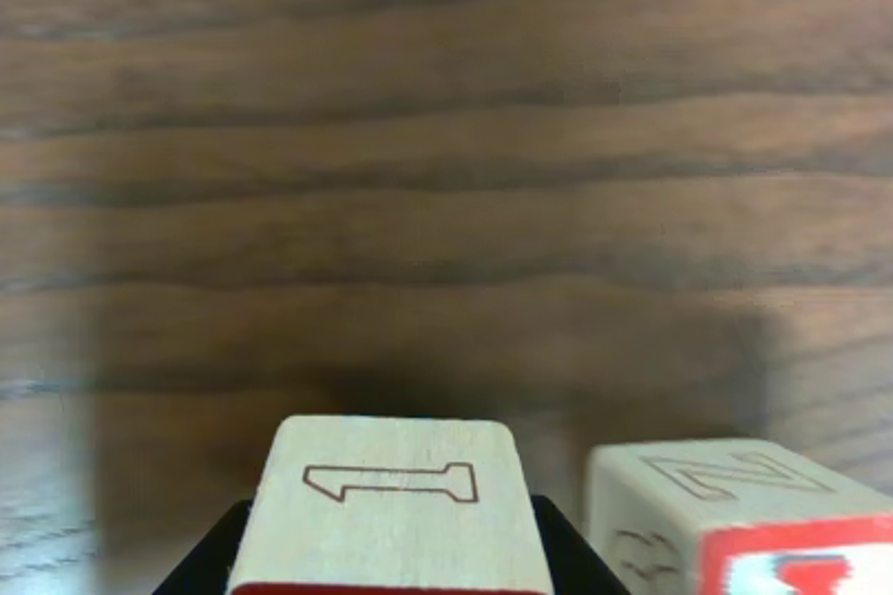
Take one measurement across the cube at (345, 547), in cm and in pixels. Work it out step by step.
Actual size ~ 2.9 cm
Edge pixels: (239, 547), (540, 547)
Apparent size = 540 - 239 = 301 px
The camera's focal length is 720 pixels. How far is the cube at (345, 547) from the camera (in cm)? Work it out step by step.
Distance from the camera = focal length * actual size / apparent size = 720 * 2.9 / 301 = 6.9 cm
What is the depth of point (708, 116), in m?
0.109
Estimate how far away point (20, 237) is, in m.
0.098
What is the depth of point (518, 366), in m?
0.108
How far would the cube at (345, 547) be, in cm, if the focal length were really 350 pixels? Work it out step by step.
Distance from the camera = focal length * actual size / apparent size = 350 * 2.9 / 301 = 3.4 cm
